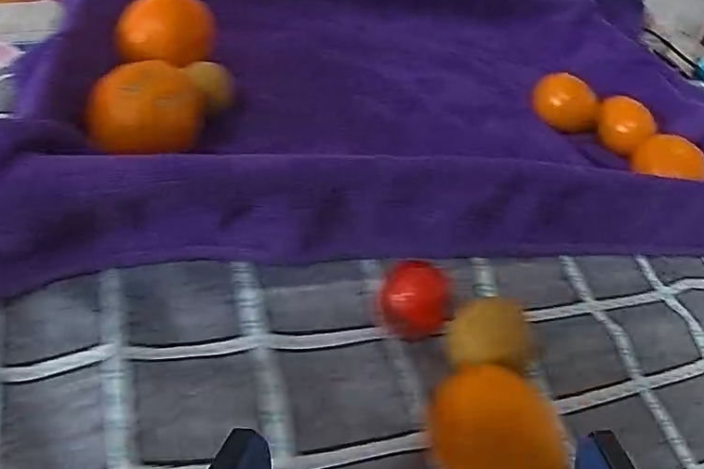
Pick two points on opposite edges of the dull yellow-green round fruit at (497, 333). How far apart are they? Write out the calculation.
Actual size ≈ 2.5 cm
Edge pixels: (446, 331), (530, 335)
Apparent size = √((530 − 446)² + (335 − 331)²) = 84 px
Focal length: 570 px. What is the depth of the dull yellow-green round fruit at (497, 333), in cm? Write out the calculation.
Depth = focal length × actual size ÷ apparent size = 570 × 2.5 ÷ 84 = 17.0 cm
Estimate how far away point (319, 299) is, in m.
0.177
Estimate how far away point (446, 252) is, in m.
0.202
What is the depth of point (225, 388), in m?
0.147
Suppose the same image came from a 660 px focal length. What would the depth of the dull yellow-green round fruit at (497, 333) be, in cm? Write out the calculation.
Depth = focal length × actual size ÷ apparent size = 660 × 2.5 ÷ 84 = 19.6 cm
